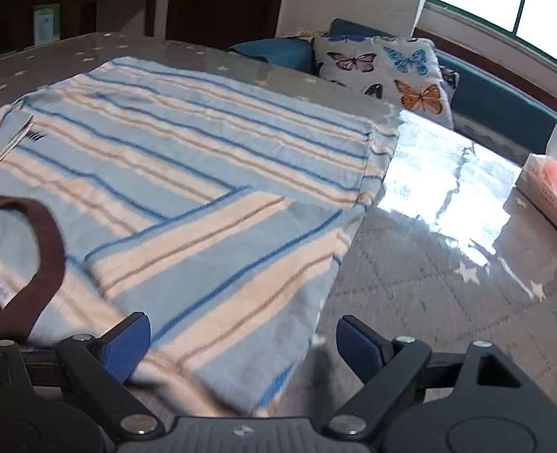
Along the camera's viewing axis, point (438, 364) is 9 centimetres out.
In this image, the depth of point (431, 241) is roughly 27 centimetres.
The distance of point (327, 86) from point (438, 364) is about 54 centimetres.
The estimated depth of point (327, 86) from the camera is 55 centimetres.
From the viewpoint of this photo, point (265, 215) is 23 centimetres away.
